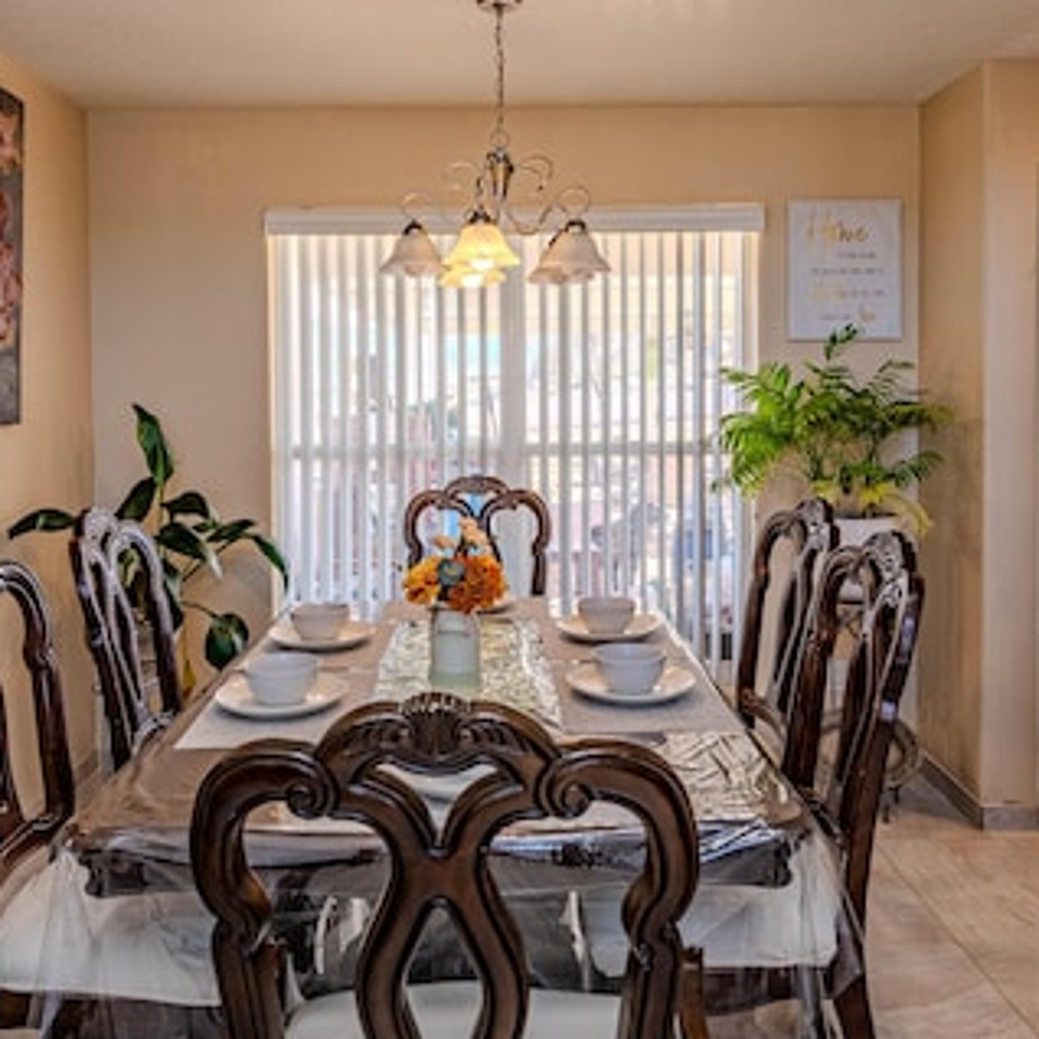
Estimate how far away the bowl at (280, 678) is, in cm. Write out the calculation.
Endpoints: (244, 674), (318, 674)
Real size ≈ 13.9 cm
Apparent size = 318 − 244 = 74 px
Focal length ≈ 1240 px
Distance from the camera = focal length × real size / apparent size = 1240 × 13.9 / 74 = 232.9 cm
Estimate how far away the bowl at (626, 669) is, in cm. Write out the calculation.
Endpoints: (594, 660), (666, 660)
Real size ≈ 13.9 cm
Apparent size = 666 − 594 = 72 px
Distance from the camera = focal length × real size / apparent size = 1240 × 13.9 / 72 = 239.4 cm
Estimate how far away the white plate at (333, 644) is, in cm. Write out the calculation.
Endpoints: (265, 638), (372, 636)
Real size ≈ 26.1 cm
Apparent size = √((372 − 265)² + (638 − 636)²) = 107 px
Distance from the camera = focal length × real size / apparent size = 1240 × 26.1 / 107 = 302.5 cm
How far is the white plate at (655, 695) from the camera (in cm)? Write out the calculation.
Endpoints: (566, 683), (695, 686)
Real size ≈ 25.8 cm
Apparent size = √((695 − 566)² + (686 − 683)²) = 129 px
Distance from the camera = focal length × real size / apparent size = 1240 × 25.8 / 129 = 248.0 cm
